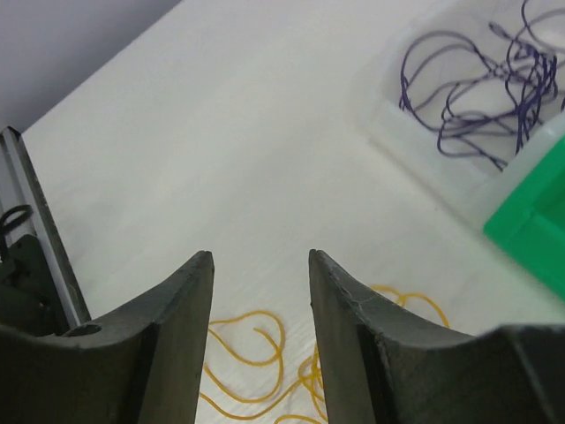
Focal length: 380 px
Should the TCP slide left or right to align with the green tray at (549, 225)?
Answer: right
Report the distance the green tray at (549, 225) lies ahead of the fingertips along the gripper's heading.
Answer: approximately 0.04 meters
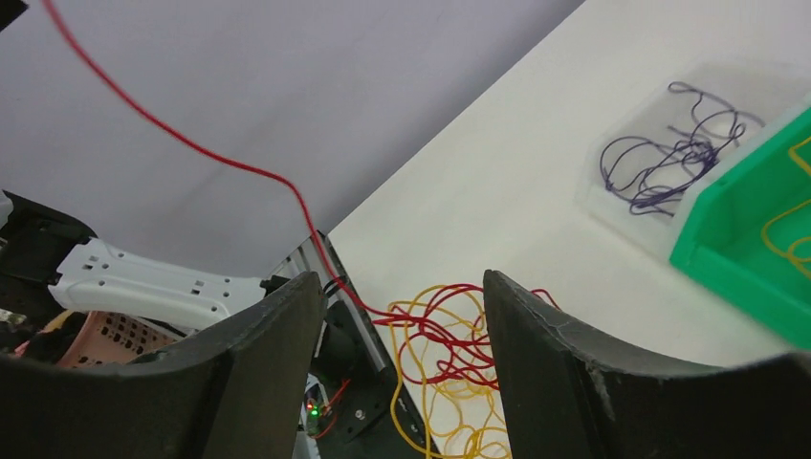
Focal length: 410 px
Should the TCP slide left or right to align with the green tray at (756, 203)?
Answer: right
Report the distance the green tray at (756, 203) lies ahead of the fingertips along the gripper's heading.
Answer: approximately 0.14 meters
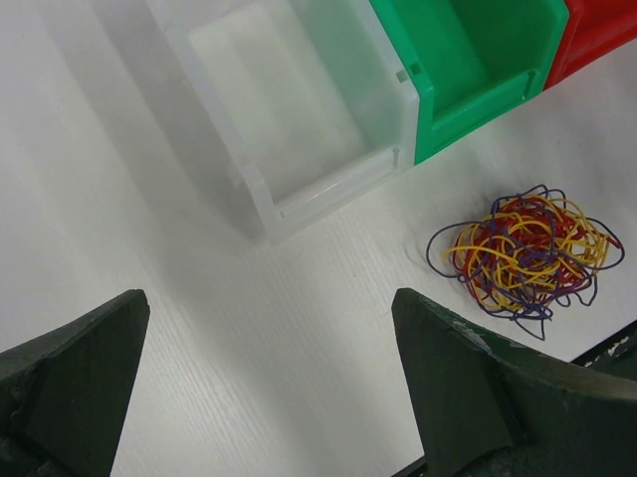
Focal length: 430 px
Should the TCP slide left or right to align with the red box at (609, 22)?
Answer: right
Report the distance the red box at (609, 22) lies ahead of the fingertips along the gripper's heading.
Answer: approximately 0.24 meters
